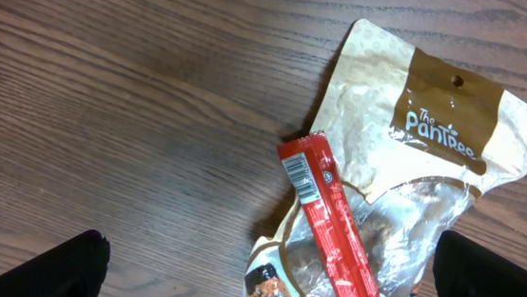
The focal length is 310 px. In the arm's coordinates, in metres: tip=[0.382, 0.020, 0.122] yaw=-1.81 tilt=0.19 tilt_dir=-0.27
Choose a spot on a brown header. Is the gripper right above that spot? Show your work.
Brown header: at (447, 106)
Where the gripper would land: (263, 139)
Offset right in the picture ~ 0.116 m
Offset up in the picture ~ 0.027 m
Picture right, in the arm's axes = (cos(yaw), sin(yaw)) = (cos(-1.81), sin(-1.81)) = (-0.237, -0.972)
Picture up, in the arm's axes = (-sin(yaw), cos(yaw)) = (0.972, -0.237)
Move = offset right * picture right + offset up * picture up = 0.116 * (-0.237, -0.972) + 0.027 * (0.972, -0.237) = (-0.001, -0.119) m
New position = tip + move = (0.382, 0.020) + (-0.001, -0.119) = (0.381, -0.099) m
Distance to move = sqrt((-0.001)**2 + (-0.119)**2) = 0.119 m
Lined up (within 0.02 m)? 0.119 >= 0.02, so no
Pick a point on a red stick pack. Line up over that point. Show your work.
Red stick pack: at (305, 153)
Where the gripper would land: (263, 139)
Offset right in the picture ~ 0.028 m
Offset up in the picture ~ -0.005 m
Picture right, in the arm's axes = (cos(yaw), sin(yaw)) = (cos(-1.81), sin(-1.81)) = (-0.237, -0.972)
Picture up, in the arm's axes = (-sin(yaw), cos(yaw)) = (0.972, -0.237)
Move = offset right * picture right + offset up * picture up = 0.028 * (-0.237, -0.972) + (-0.005) * (0.972, -0.237) = (-0.011, -0.026) m
New position = tip + move = (0.382, 0.020) + (-0.011, -0.026) = (0.371, -0.006) m
Distance to move = sqrt((-0.011)**2 + (-0.026)**2) = 0.028 m
Lined up before moving (within 0.02 m)? 0.028 >= 0.02, so no
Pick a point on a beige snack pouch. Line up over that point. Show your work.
Beige snack pouch: at (432, 133)
Where the gripper would land: (263, 139)
Offset right in the picture ~ 0.105 m
Offset up in the picture ~ 0.011 m
Picture right, in the arm's axes = (cos(yaw), sin(yaw)) = (cos(-1.81), sin(-1.81)) = (-0.237, -0.972)
Picture up, in the arm's axes = (-sin(yaw), cos(yaw)) = (0.972, -0.237)
Move = offset right * picture right + offset up * picture up = 0.105 * (-0.237, -0.972) + 0.011 * (0.972, -0.237) = (-0.014, -0.105) m
New position = tip + move = (0.382, 0.020) + (-0.014, -0.105) = (0.368, -0.085) m
Distance to move = sqrt((-0.014)**2 + (-0.105)**2) = 0.106 m
Lined up before moving (within 0.02 m)? 0.106 >= 0.02, so no
